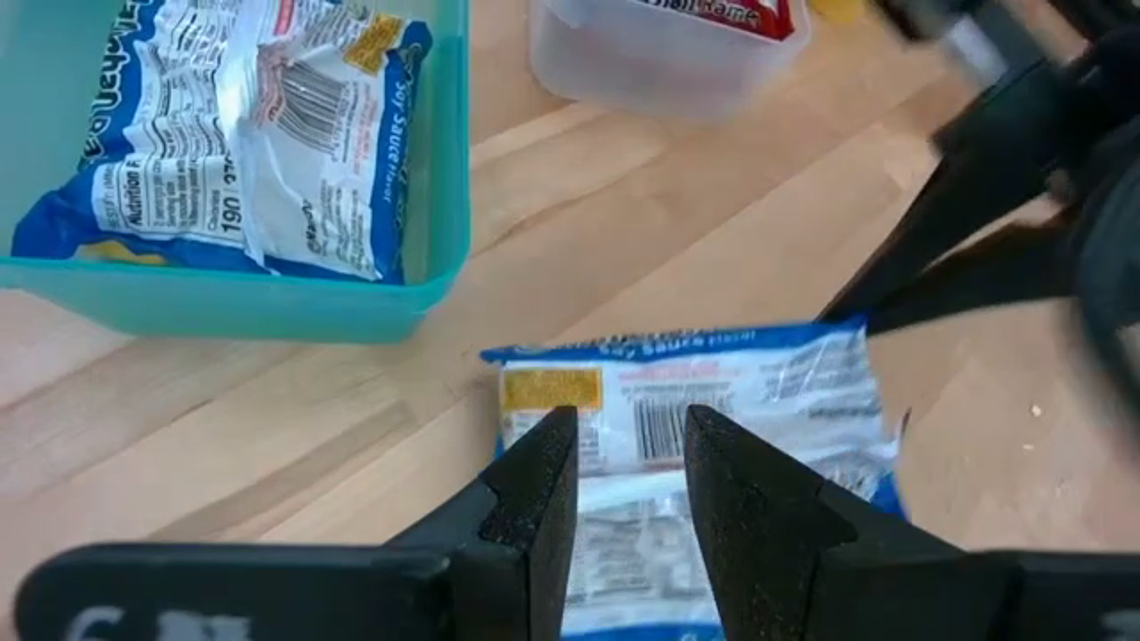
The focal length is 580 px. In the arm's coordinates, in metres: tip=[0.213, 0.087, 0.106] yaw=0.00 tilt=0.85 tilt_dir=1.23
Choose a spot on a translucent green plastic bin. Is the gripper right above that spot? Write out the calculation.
Translucent green plastic bin: pixel (164, 301)
Where the gripper would land: (490, 507)
Error right in the picture ≈ -0.106 m
Error up in the picture ≈ 0.047 m
Picture right, in the arm's axes = (cos(yaw), sin(yaw)) = (cos(0.00), sin(0.00)) = (1.000, 0.000)
Picture up, in the arm's axes = (-sin(yaw), cos(yaw)) = (0.000, 1.000)
Move = error right · picture right + error up · picture up = -0.106 · (1.000, 0.000) + 0.047 · (0.000, 1.000) = (-0.106, 0.047) m
Target = tip + move = (0.213, 0.087) + (-0.106, 0.047) = (0.107, 0.134) m
Length of the move = √((-0.106)² + 0.047²) = 0.116 m
Lined up (within 0.02 m)? 0.116 ≥ 0.02, so no
